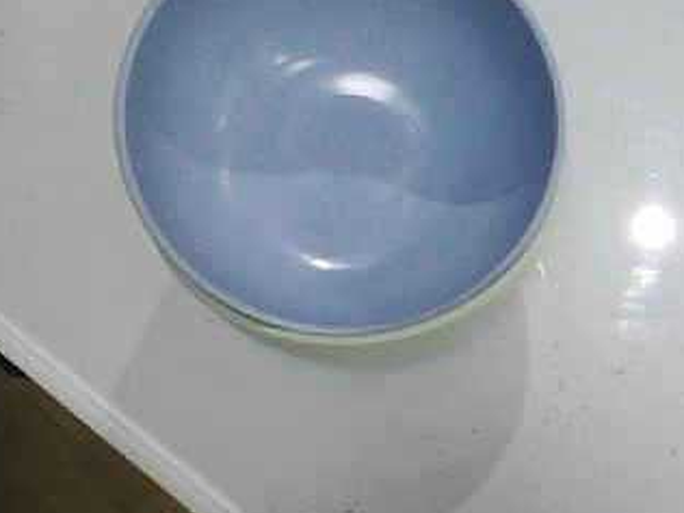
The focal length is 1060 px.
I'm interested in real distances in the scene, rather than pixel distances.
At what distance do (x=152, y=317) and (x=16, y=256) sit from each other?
0.059 metres

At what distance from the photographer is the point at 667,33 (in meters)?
0.426

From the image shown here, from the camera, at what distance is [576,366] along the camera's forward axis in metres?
0.356

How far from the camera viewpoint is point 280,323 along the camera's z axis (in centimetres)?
31.1

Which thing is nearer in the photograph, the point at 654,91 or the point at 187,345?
the point at 187,345

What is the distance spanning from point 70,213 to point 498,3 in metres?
0.179

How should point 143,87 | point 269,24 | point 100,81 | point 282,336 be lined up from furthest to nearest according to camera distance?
point 100,81 → point 269,24 → point 143,87 → point 282,336

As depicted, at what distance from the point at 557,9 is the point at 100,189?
19.6 centimetres

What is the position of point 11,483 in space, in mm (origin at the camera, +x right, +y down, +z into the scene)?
(-349, 243, 1170)

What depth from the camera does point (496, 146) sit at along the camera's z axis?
1.187ft

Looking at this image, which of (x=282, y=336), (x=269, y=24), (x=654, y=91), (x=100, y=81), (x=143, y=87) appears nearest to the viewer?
(x=282, y=336)

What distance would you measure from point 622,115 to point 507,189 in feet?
0.273

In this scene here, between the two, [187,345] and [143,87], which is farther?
[187,345]

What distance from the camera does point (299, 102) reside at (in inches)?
15.39

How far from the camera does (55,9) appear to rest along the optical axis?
46.6cm

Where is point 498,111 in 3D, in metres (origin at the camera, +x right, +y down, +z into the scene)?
(0.053, -0.049, 0.361)

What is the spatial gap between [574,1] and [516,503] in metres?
0.216

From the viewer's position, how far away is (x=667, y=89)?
411 millimetres

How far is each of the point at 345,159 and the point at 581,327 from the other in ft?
0.338

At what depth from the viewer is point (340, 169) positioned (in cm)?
38.3

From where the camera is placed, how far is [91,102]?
1.440ft

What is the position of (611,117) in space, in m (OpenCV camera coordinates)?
(0.104, -0.054, 0.408)

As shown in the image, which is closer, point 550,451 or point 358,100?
point 550,451
